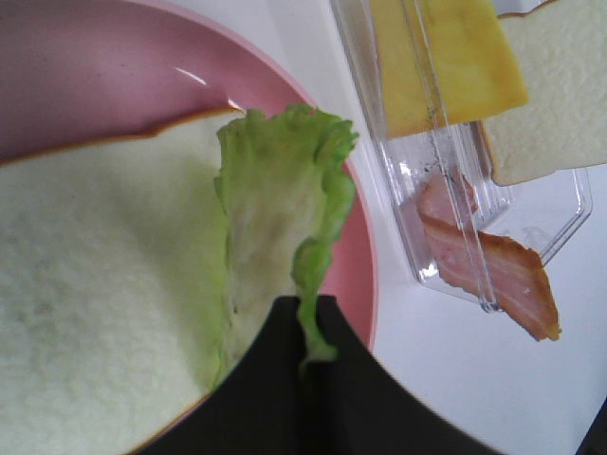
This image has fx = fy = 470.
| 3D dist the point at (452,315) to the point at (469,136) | 0.116 metres |
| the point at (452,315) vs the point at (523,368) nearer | the point at (452,315) |
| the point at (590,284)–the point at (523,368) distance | 0.132 metres |
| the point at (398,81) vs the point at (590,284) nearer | the point at (398,81) |
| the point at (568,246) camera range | 0.406 metres |
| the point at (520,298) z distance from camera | 0.219 metres |
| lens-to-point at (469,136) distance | 0.306 metres |
